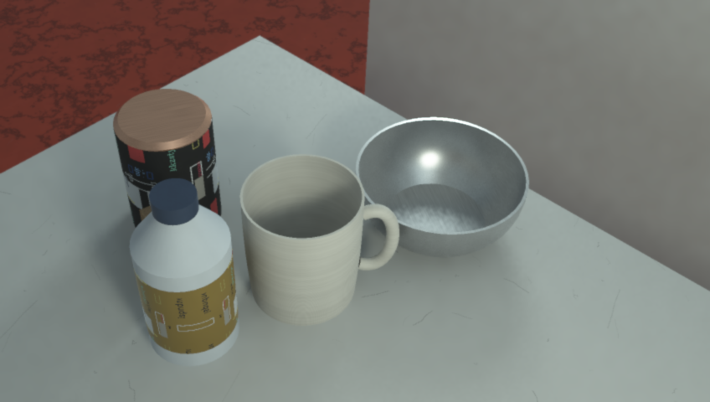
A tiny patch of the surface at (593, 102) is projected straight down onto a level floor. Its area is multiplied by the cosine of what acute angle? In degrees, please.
90
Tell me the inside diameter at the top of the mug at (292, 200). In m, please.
0.085
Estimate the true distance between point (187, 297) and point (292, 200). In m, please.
0.137
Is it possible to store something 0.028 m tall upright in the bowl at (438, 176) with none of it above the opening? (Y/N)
Y.
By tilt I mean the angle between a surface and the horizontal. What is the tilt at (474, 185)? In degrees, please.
44
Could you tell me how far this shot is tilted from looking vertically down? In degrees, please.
46
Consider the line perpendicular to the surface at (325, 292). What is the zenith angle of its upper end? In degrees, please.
88
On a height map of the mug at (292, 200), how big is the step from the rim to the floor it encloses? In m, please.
0.089
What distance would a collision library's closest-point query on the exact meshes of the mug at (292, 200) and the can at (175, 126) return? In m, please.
0.050
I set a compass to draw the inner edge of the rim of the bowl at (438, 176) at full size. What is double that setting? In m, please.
0.135
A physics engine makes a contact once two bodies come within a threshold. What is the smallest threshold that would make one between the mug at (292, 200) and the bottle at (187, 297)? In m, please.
0.014
